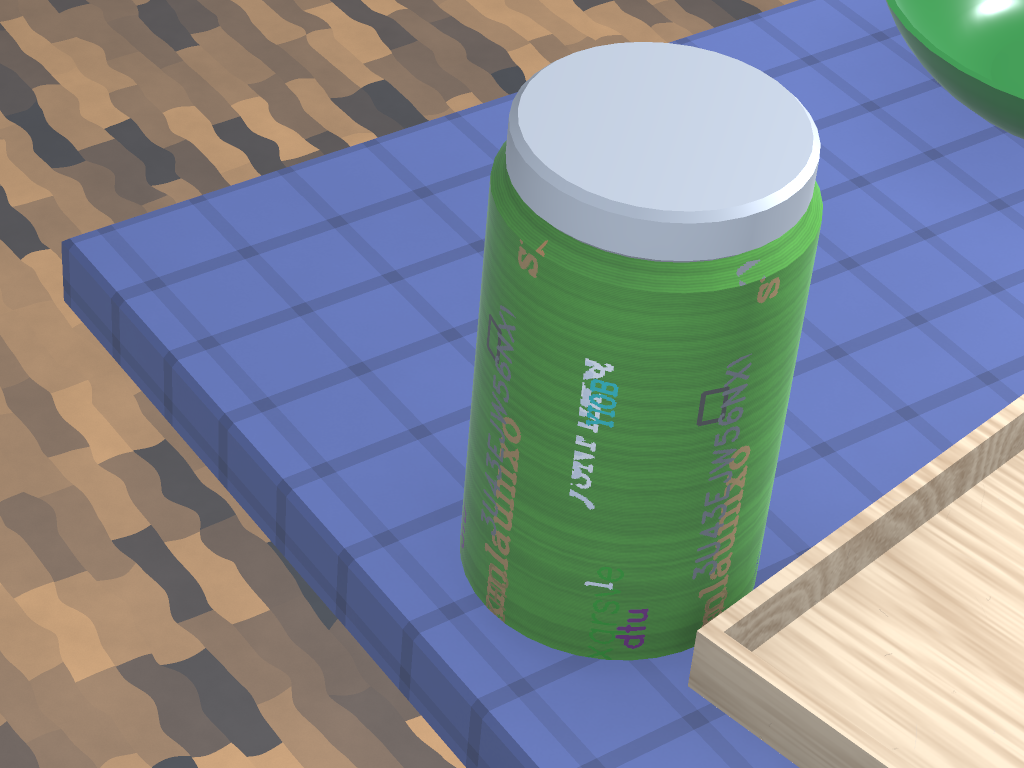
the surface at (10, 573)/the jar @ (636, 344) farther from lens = the surface at (10, 573)
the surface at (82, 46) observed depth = 220 cm
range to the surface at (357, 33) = 225 cm
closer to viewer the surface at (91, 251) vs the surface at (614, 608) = the surface at (614, 608)
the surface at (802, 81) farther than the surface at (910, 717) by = 24 cm
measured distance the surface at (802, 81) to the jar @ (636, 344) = 33 cm
